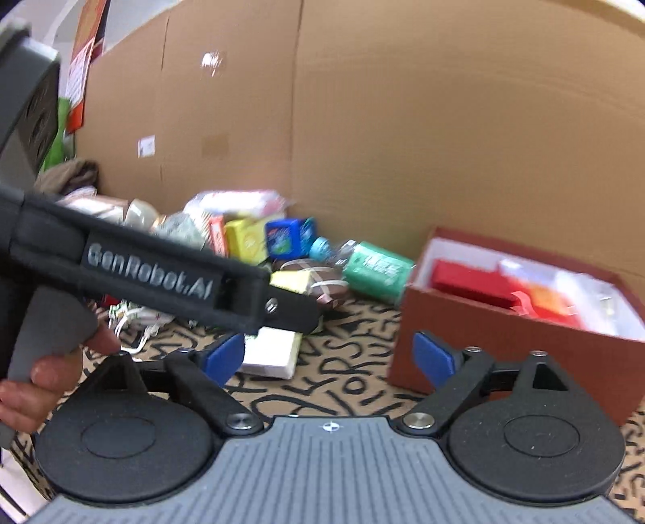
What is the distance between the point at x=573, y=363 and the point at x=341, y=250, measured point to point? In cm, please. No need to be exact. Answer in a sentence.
The distance separating the point at x=573, y=363 and the point at x=341, y=250 is roughly 31 cm.
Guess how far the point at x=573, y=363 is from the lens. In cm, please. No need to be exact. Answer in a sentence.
Looking through the camera, the point at x=573, y=363 is about 18 cm away.
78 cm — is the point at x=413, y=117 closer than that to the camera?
yes
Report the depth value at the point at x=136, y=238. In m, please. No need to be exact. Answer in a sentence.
The camera is separated from the point at x=136, y=238 by 0.07 m.
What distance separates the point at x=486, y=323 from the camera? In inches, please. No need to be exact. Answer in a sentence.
The point at x=486, y=323 lies at roughly 8 in from the camera.
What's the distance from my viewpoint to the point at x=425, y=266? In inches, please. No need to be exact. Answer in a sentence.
The point at x=425, y=266 lies at roughly 11 in from the camera.
